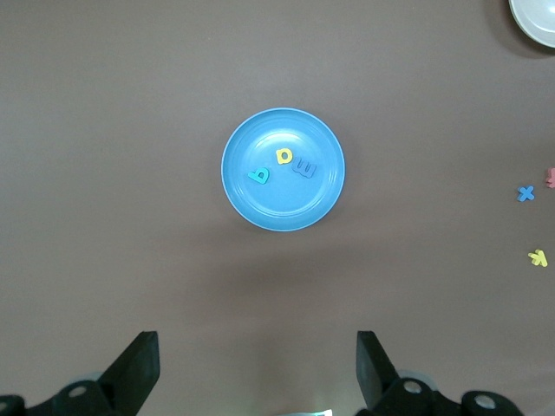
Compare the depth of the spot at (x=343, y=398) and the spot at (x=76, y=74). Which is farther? the spot at (x=343, y=398)
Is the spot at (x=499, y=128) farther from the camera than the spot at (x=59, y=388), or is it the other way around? the spot at (x=59, y=388)
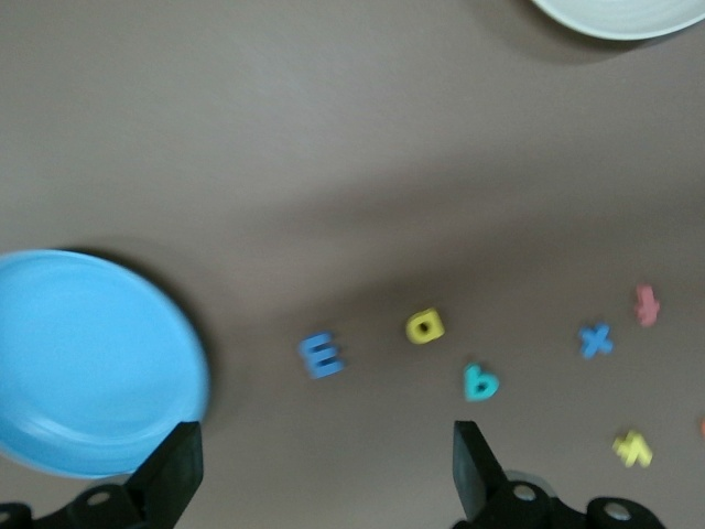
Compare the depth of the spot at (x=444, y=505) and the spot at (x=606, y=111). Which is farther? the spot at (x=444, y=505)
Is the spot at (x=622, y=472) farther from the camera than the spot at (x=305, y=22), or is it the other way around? the spot at (x=622, y=472)
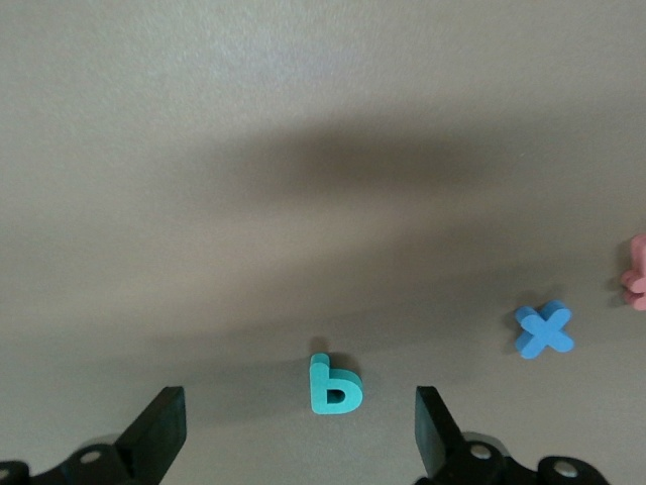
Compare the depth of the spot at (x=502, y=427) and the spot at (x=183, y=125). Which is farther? the spot at (x=502, y=427)
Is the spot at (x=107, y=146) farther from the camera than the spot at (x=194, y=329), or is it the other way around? the spot at (x=194, y=329)
